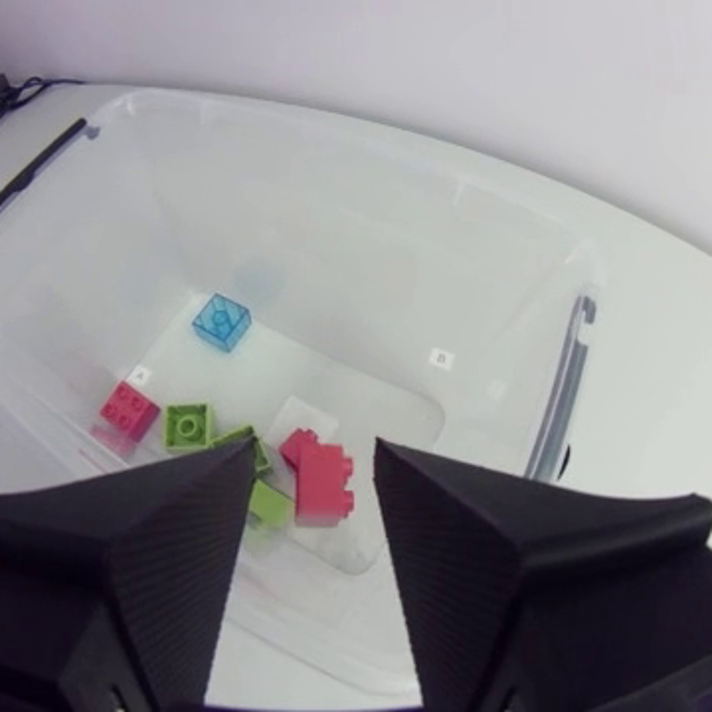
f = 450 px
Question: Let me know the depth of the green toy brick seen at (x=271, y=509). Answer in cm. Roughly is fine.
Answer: 25 centimeters.

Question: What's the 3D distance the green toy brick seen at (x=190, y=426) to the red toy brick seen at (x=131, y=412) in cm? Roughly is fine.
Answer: 5 centimeters.

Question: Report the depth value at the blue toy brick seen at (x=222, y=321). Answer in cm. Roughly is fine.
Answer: 33 centimeters.

